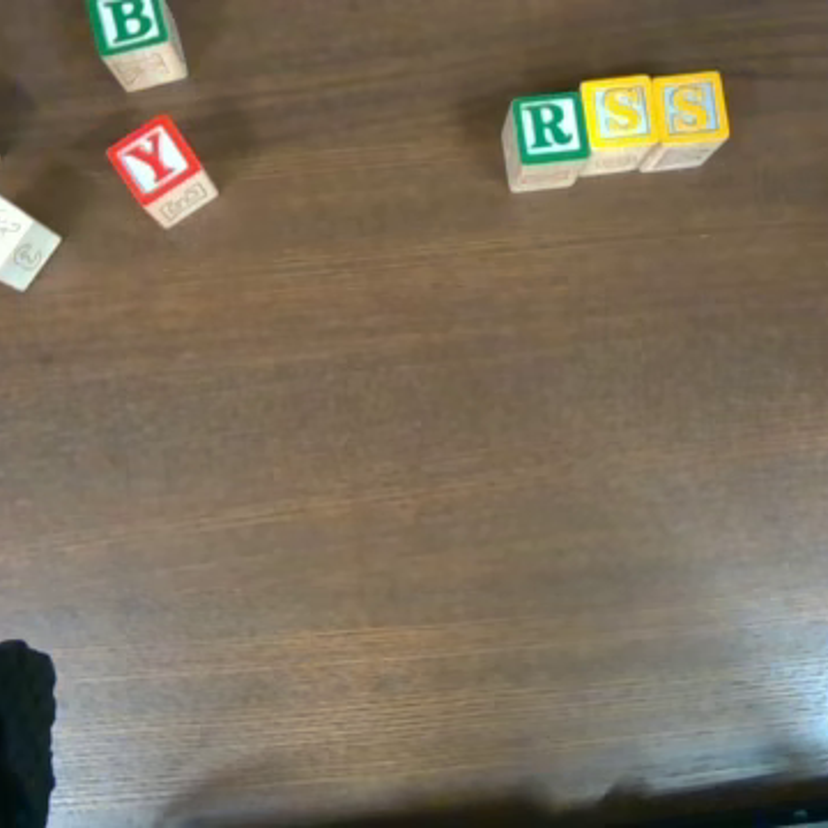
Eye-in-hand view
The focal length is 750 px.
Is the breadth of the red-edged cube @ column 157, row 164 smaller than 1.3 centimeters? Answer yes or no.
No.
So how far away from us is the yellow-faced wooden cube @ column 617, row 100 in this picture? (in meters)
0.315 meters.
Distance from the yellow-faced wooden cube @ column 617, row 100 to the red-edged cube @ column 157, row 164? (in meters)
0.195 meters.
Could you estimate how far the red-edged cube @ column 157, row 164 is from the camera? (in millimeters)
308 millimeters.
